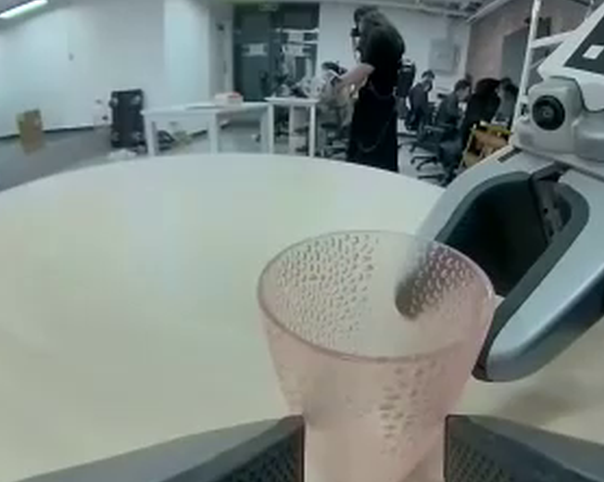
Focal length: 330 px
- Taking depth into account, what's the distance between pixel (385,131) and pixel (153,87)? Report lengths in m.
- Roughly 4.72 m.
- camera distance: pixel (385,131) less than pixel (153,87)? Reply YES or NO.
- YES.
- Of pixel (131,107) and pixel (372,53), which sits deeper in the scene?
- Pixel (131,107) is more distant.
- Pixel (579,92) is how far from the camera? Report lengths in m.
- Depth: 0.11 m.
